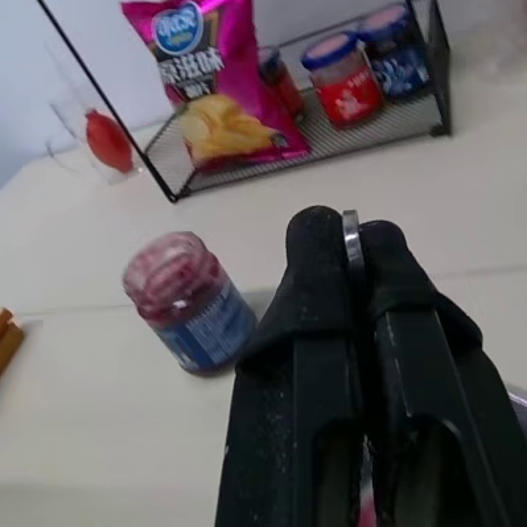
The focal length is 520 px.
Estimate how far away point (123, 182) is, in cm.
67.4
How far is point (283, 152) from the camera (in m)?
0.518
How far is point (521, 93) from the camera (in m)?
0.442
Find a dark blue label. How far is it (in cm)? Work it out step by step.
Position in the image: (208, 341)
Endpoints: (174, 353), (250, 309)
Span in the image = sqrt((250 - 174)^2 + (353 - 309)^2) = 88 px
True span: about 5.2 cm
Distance from the camera = focal length * true span / span in the image = 520 * 5.2 / 88 = 30.7 cm
